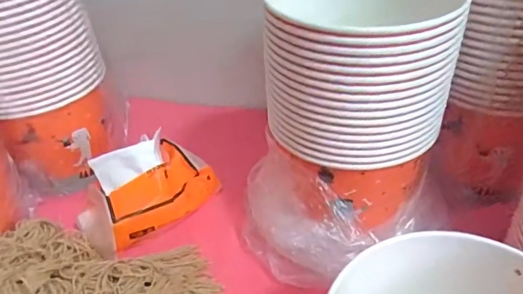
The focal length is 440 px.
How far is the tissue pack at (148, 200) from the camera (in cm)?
50.0
